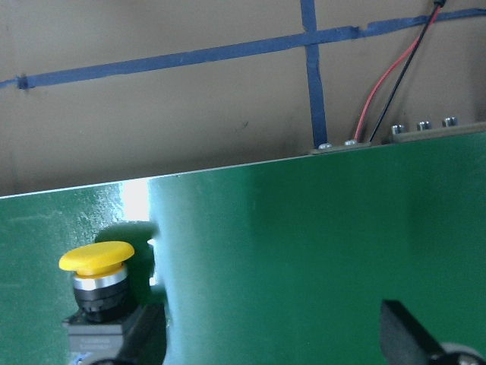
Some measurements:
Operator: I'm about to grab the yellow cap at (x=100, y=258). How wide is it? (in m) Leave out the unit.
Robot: 0.020
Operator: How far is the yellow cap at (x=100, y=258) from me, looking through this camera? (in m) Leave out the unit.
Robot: 0.205
